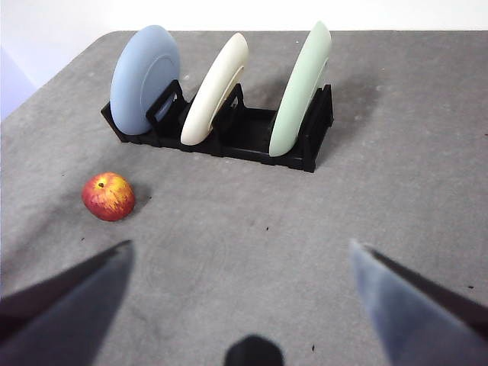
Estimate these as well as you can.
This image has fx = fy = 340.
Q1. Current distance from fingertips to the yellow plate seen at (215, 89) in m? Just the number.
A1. 0.379

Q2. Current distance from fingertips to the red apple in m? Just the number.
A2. 0.436

